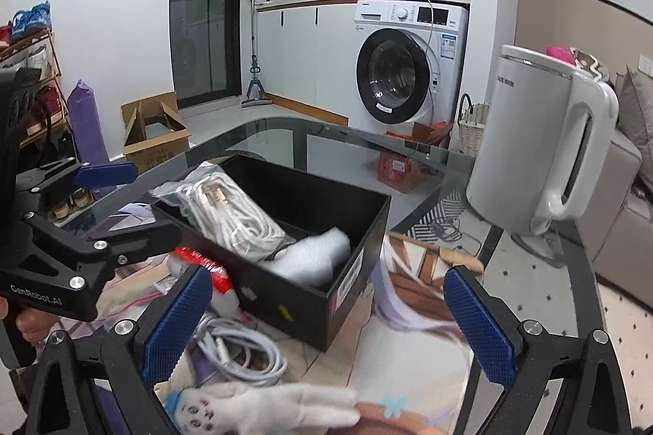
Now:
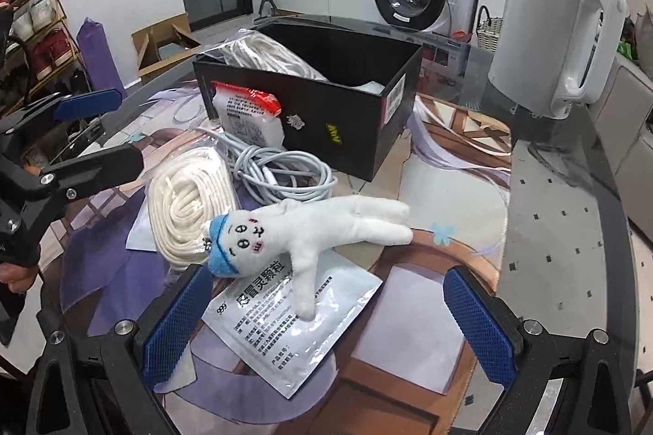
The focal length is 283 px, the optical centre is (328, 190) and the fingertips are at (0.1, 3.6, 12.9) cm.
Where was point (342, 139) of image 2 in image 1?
[294, 318]
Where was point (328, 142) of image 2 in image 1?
[281, 318]
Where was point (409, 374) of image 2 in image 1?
out of view
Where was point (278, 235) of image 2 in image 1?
[228, 417]
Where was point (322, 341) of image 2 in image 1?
out of view
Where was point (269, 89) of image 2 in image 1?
[221, 261]
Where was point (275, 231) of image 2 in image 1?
[225, 413]
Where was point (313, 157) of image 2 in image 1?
[265, 337]
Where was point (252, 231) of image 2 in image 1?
[203, 413]
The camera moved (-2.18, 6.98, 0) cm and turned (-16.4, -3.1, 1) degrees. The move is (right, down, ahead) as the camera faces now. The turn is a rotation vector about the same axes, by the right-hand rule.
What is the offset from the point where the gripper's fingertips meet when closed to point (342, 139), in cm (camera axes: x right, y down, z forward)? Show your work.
In image 1: (294, 318)
Lens distortion: too large to triangulate
Depth: about 19.6 cm
Right of the camera = (x - centre x) * depth / focal length = (342 - 328) * 19.6 / 283 = 1.0 cm
Down from the camera = (y - centre y) * depth / focal length = (139 - 190) * 19.6 / 283 = -3.5 cm
Offset = (right, down, depth) - fingertips = (1.0, -3.5, 19.6) - (0.1, 3.6, 12.9) = (0.9, -7.1, 6.7) cm
Between the fingers? no
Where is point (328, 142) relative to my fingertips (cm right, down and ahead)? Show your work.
In image 1: (281, 318)
Lens distortion: too large to triangulate
Depth: about 20.4 cm
Right of the camera = (x - centre x) * depth / focal length = (328 - 328) * 20.4 / 283 = 0.0 cm
Down from the camera = (y - centre y) * depth / focal length = (142 - 190) * 20.4 / 283 = -3.5 cm
Offset = (right, down, depth) - fingertips = (0.0, -3.5, 20.4) - (0.1, 3.6, 12.9) = (-0.1, -7.1, 7.5) cm
Between the fingers? no
